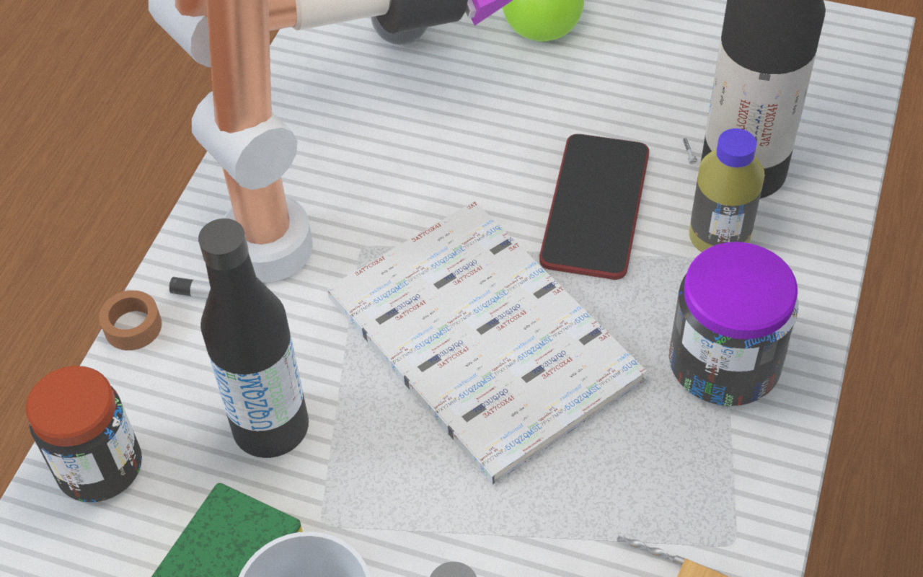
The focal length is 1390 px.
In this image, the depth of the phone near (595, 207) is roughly 47.0 inches.
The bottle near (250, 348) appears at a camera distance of 37.4 inches.
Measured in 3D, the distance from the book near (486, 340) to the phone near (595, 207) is 6.7 inches.
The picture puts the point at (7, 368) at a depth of 76.8 inches.
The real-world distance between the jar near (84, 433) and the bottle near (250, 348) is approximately 5.3 inches.
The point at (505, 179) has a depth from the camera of 48.3 inches.
